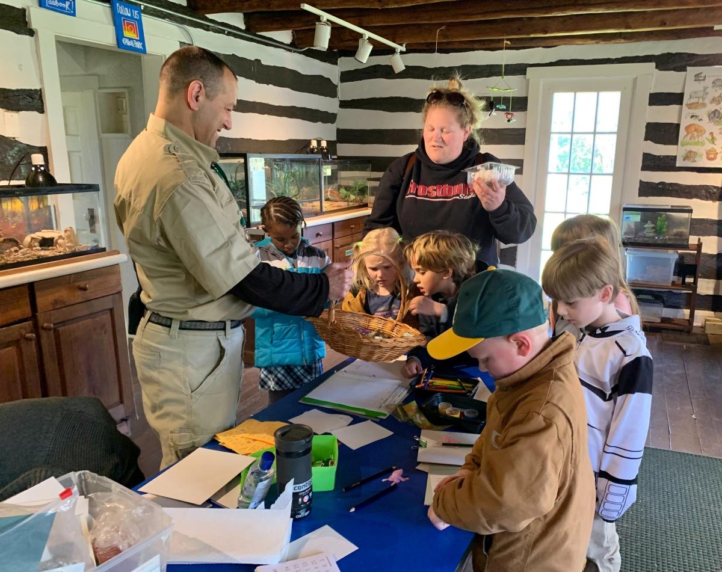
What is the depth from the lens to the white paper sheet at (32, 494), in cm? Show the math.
Edges: (6, 504), (56, 479)
Physical size parallel to the image plane ~ 10.1 cm
Size in the image = sqrt((56 - 6)**2 + (504 - 479)**2) = 56 px
Focal length ~ 540 px
Distance = focal length * physical size / size in the image = 540 * 10.1 / 56 = 97.4 cm
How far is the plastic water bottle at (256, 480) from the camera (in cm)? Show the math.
Edges: (268, 451), (248, 508)
Physical size parallel to the image plane ~ 12.5 cm
Size in the image = sqrt((268 - 248)**2 + (508 - 451)**2) = 60 px
Distance = focal length * physical size / size in the image = 540 * 12.5 / 60 = 112.5 cm
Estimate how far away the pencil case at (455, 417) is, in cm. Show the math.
Edges: (418, 405), (486, 418)
Physical size parallel to the image plane ~ 19.5 cm
Size in the image = sqrt((486 - 418)**2 + (418 - 405)**2) = 69 px
Distance = focal length * physical size / size in the image = 540 * 19.5 / 69 = 152.6 cm
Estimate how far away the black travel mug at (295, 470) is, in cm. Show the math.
Edges: (294, 423), (294, 520)
Physical size parallel to the image plane ~ 19.3 cm
Size in the image = 520 - 423 = 97 px
Distance = focal length * physical size / size in the image = 540 * 19.3 / 97 = 107.4 cm
